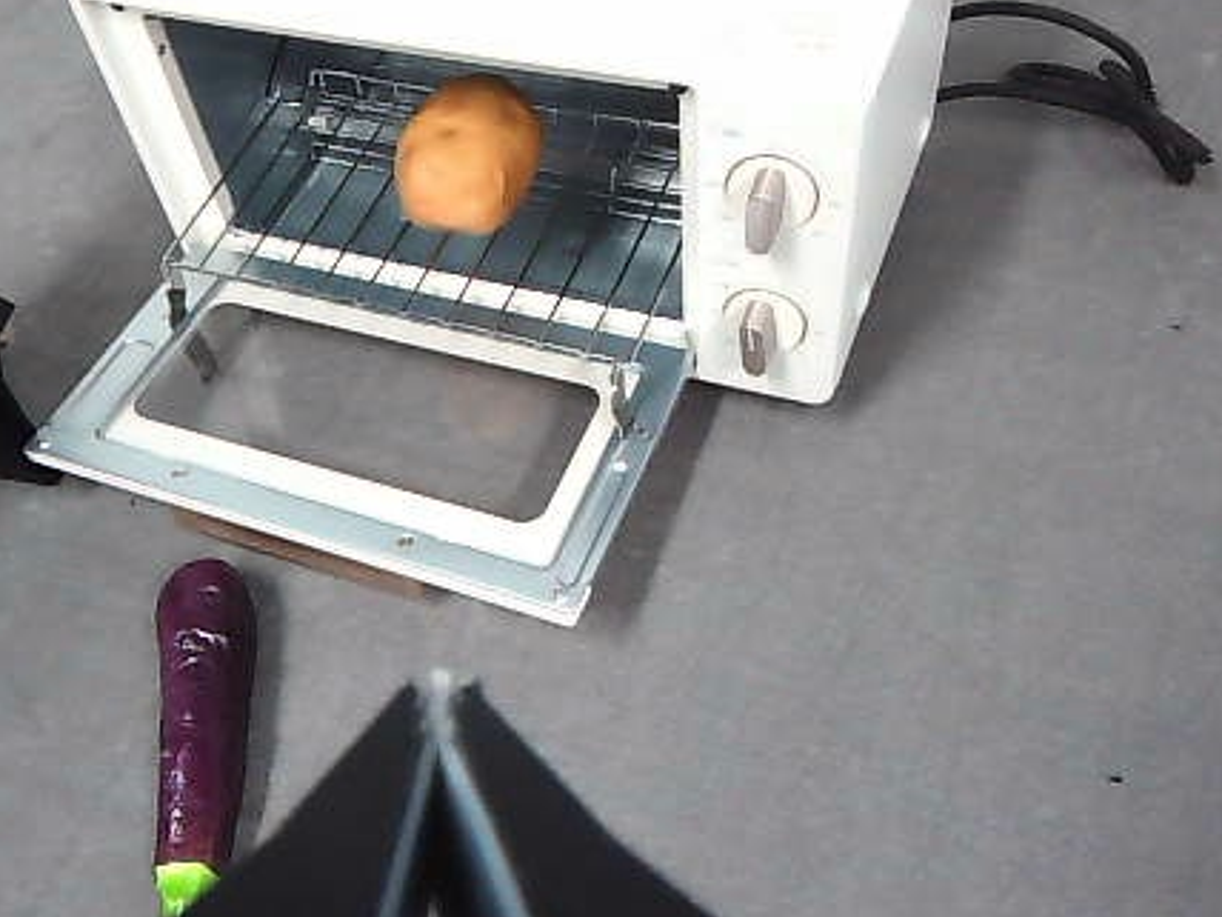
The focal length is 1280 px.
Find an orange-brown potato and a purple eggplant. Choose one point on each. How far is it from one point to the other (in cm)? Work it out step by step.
Orange-brown potato: pixel (466, 161), depth ≈ 57.8 cm
Purple eggplant: pixel (206, 609), depth ≈ 57.8 cm
Gap across the image ≈ 23.3 cm
Depth gap = 57.8 - 57.8 = 0.0 cm
Total distance = √(gap across the image² + depth gap²) = √(23.3² + 0.0²) = 23.3 cm
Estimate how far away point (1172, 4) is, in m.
0.774
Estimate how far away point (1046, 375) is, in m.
0.630
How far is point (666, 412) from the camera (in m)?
0.596
